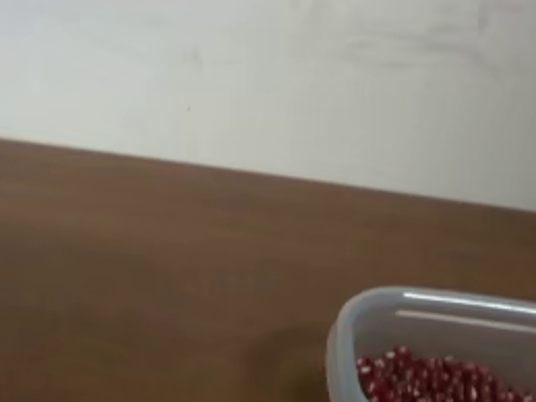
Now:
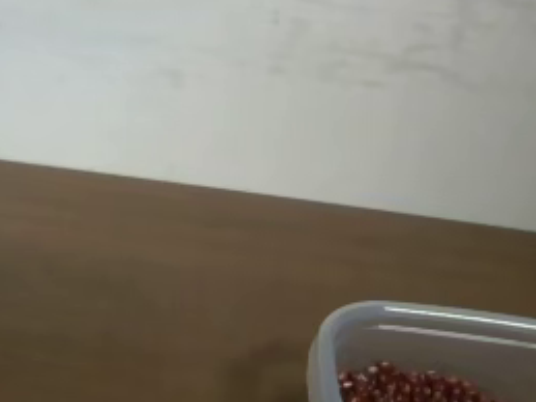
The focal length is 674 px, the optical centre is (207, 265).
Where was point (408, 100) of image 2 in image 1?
[430, 82]
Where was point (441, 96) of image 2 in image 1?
[463, 78]
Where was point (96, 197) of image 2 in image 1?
[116, 179]
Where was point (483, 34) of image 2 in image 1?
[507, 14]
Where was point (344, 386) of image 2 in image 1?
[362, 371]
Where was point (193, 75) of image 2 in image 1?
[213, 57]
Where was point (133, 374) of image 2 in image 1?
[153, 356]
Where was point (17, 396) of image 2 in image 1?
[41, 378]
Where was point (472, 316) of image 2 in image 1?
[491, 302]
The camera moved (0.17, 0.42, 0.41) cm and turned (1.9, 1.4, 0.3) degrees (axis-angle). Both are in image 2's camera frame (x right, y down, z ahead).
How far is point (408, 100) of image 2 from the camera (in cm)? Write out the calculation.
In image 1: (430, 82)
Lens distortion: small
With the camera's turn undone = (430, 82) rotated by (-1.9, -1.4, -0.3) degrees = (409, 106)
Parallax in y = 106 − 100 = 6 px, too small to triangulate
Estimated depth ≈ 57.1 cm
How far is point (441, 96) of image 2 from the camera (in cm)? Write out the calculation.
In image 1: (463, 78)
Lens distortion: small
With the camera's turn undone = (463, 78) rotated by (-1.9, -1.4, -0.3) degrees = (441, 102)
Parallax in y = 102 − 96 = 6 px, too small to triangulate
Estimated depth ≈ 56.6 cm
